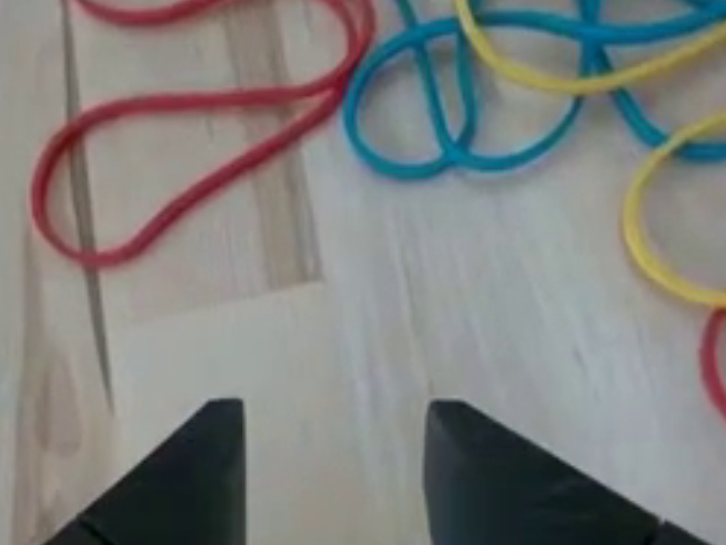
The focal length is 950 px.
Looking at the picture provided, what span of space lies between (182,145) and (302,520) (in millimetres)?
75

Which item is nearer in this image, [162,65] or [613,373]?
[613,373]

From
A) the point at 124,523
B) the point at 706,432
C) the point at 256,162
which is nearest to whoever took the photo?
the point at 124,523

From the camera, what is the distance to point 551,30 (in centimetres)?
17.2

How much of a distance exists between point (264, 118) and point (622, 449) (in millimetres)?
87

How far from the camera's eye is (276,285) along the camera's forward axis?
0.174m

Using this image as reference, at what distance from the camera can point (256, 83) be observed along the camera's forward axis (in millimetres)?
185

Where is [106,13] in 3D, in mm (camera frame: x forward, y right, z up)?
(192, -53, 54)

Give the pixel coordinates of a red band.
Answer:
(185,101)

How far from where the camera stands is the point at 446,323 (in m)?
0.168

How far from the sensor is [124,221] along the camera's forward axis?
0.182 m

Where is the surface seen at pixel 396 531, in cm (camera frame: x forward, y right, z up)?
(16.0, 0.5, -4.3)

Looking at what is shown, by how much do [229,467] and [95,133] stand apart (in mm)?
120

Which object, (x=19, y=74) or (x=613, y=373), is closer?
(x=613, y=373)

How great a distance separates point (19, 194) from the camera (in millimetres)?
187

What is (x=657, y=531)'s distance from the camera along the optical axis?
76mm

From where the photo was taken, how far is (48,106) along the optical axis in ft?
0.627
